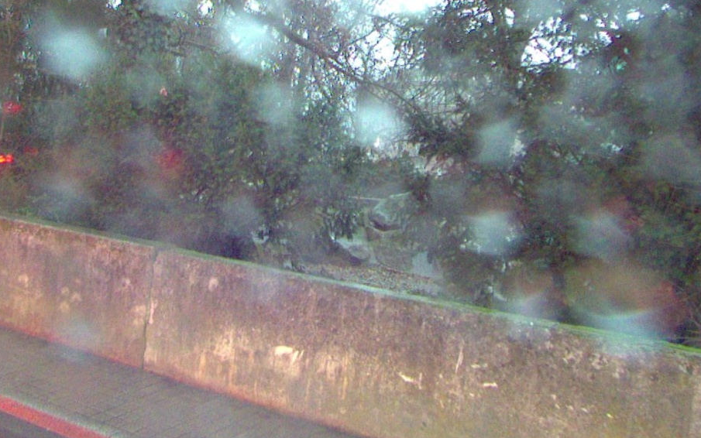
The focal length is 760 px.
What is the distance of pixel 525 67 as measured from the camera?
5.93 metres

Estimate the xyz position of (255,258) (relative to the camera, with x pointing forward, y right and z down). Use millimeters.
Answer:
(6791, -856, 343)

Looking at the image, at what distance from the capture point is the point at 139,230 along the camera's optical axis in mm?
6320

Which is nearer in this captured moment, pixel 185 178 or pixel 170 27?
pixel 185 178

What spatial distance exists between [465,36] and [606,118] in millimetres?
1183

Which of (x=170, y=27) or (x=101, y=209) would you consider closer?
(x=101, y=209)

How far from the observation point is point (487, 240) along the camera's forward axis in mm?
6018

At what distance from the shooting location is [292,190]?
20.0 ft

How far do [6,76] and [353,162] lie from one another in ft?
16.2

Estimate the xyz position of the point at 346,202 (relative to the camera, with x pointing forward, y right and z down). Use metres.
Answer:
(6.61, -0.04, -0.14)

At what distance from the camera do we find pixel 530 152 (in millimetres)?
5946

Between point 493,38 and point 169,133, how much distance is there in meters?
2.74

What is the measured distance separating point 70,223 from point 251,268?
1.87 metres

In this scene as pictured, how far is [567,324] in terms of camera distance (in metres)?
5.61

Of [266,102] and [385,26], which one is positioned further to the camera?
[385,26]

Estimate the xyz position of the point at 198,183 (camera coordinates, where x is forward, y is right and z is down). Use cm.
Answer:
(678, -137, -31)

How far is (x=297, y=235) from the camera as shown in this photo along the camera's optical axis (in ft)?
20.3

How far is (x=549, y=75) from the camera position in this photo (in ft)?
18.8

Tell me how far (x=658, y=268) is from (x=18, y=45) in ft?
22.1

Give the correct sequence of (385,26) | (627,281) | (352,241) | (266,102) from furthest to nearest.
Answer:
(385,26), (352,241), (266,102), (627,281)

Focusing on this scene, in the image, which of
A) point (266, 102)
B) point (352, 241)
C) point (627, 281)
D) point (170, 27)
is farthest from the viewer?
point (170, 27)

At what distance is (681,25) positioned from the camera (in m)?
5.43

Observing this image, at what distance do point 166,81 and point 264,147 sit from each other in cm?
105
